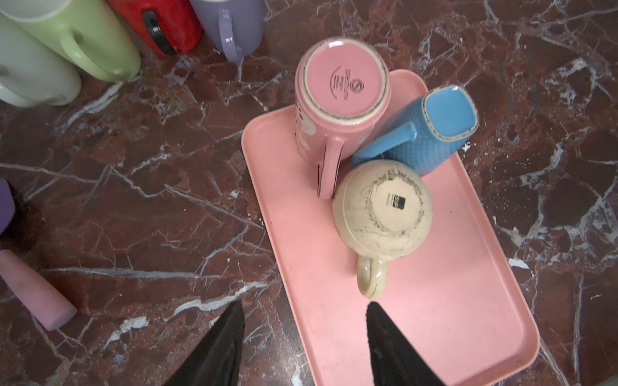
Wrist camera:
Pushed sideways the long way to the frame's border, which border does the pink tray at pixel (454, 302) hit, right or left?
Answer: left
To help someone find the green mug at pixel (78, 27), should I tell them to look left of the pink mug at pixel (342, 85) in the image?
Answer: yes
Trimming the image upward from its lower edge, which of the red mug at pixel (164, 22) or the pink mug at pixel (342, 85) is the first to be trimmed off?
Answer: the pink mug
Would moving the red mug at pixel (164, 22) leftward in the camera view bring it horizontally closer to the pink mug at pixel (342, 85)?
Answer: no
